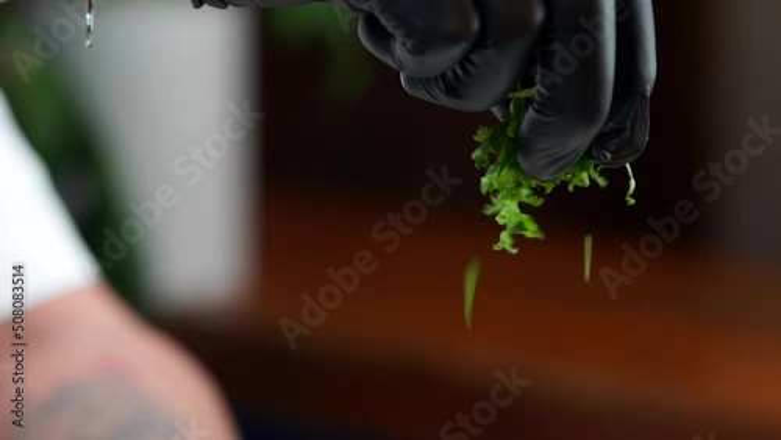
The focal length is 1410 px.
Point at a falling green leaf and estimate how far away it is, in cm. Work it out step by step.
Position in the image: (470, 289)
Edges: (467, 328), (474, 258)
Size in the image = √((474 - 467)² + (328 - 258)²) = 70 px
Real size ≈ 2.0 cm
Distance = focal length × real size / size in the image = 1410 × 2.0 / 70 = 40.3 cm
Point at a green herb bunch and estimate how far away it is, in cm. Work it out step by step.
Position in the image: (517, 181)
Edges: (509, 95), (544, 237)
Size in the image = √((544 - 509)² + (237 - 95)²) = 146 px
Real size ≈ 3.2 cm
Distance = focal length × real size / size in the image = 1410 × 3.2 / 146 = 30.9 cm
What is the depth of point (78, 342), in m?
0.429
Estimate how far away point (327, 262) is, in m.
0.558
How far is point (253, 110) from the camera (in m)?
0.557
